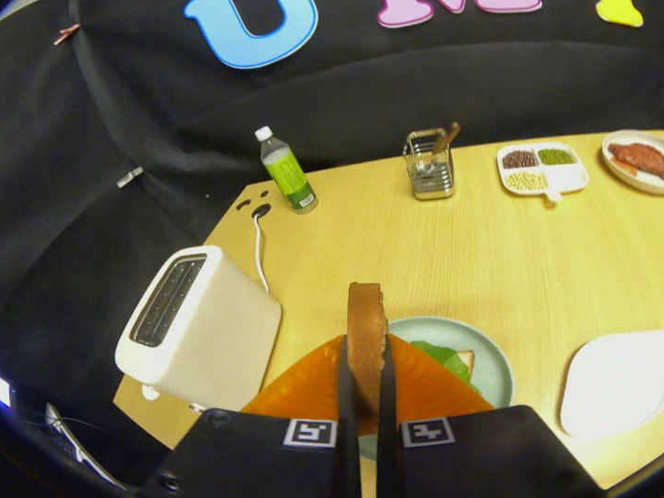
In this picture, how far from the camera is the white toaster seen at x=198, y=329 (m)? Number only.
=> 0.259
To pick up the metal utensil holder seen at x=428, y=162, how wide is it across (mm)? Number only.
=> 83
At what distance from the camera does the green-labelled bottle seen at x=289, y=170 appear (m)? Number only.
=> 0.598
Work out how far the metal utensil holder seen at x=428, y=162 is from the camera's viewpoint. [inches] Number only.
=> 19.9
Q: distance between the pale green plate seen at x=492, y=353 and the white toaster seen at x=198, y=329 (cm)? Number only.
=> 31.0
